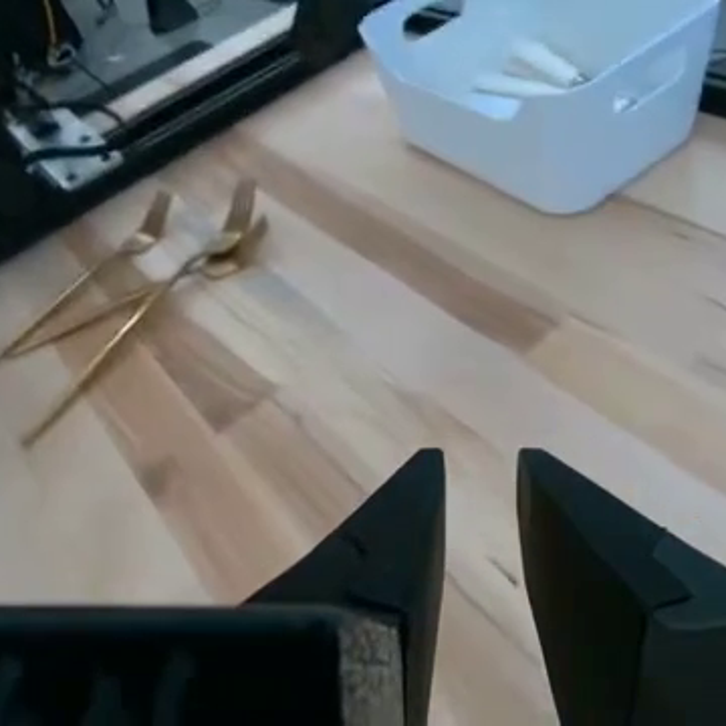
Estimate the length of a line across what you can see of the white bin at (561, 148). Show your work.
Physical size ≈ 19.2 cm
Edges: (394, 106), (696, 106)
Size in the image = 696 − 394 = 302 px
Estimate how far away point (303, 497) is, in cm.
29.8
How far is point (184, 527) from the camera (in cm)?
30.3
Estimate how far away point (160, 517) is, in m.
0.309
